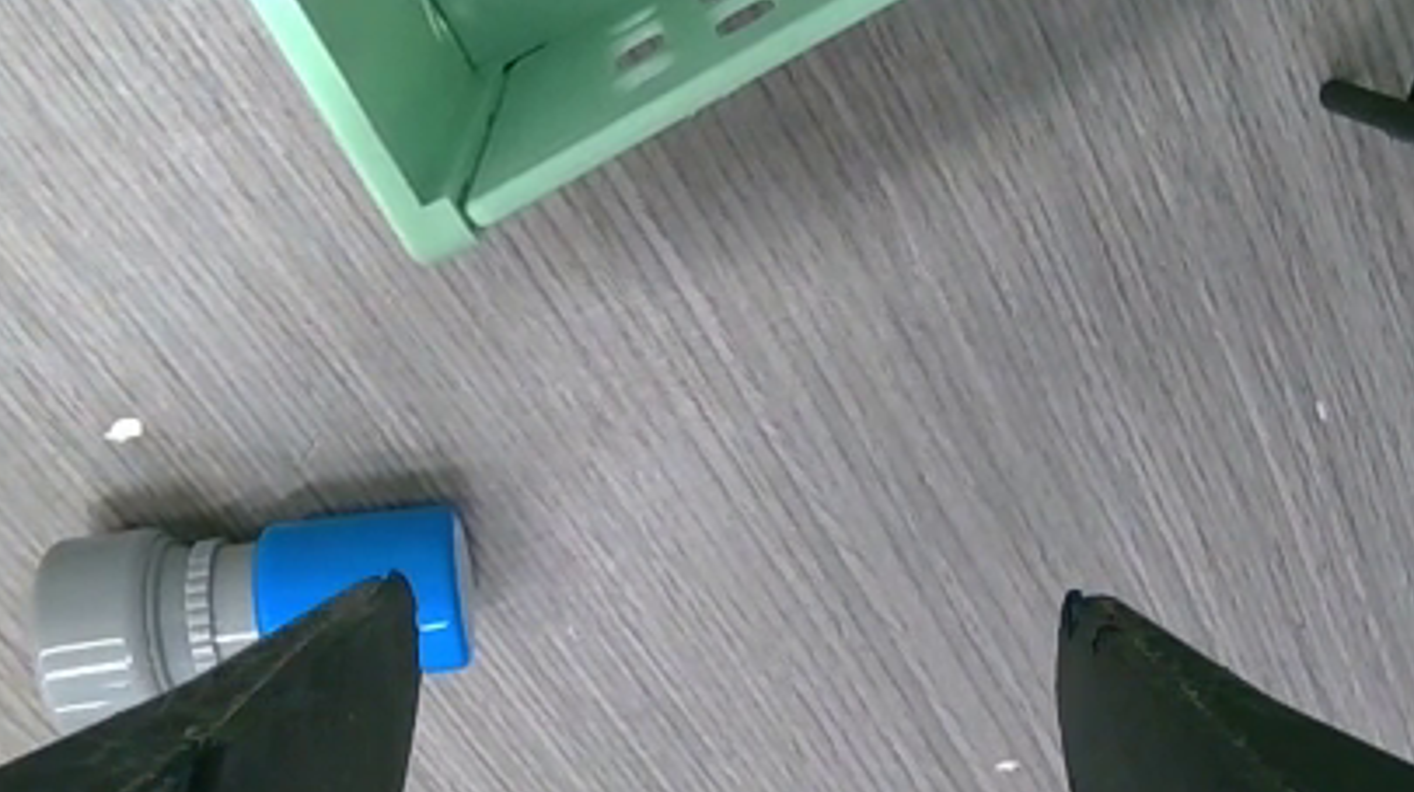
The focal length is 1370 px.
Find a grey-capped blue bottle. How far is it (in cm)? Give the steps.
Pixel: (137, 612)
Edges: (38, 640), (465, 572)
Span in the image = sqrt((465 - 38)^2 + (640 - 572)^2) = 432 px
Actual span ≈ 6.4 cm
Distance = focal length * actual span / span in the image = 1370 * 6.4 / 432 = 20.3 cm
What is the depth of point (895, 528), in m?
0.246
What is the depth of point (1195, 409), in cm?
24.2
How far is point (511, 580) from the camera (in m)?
0.242
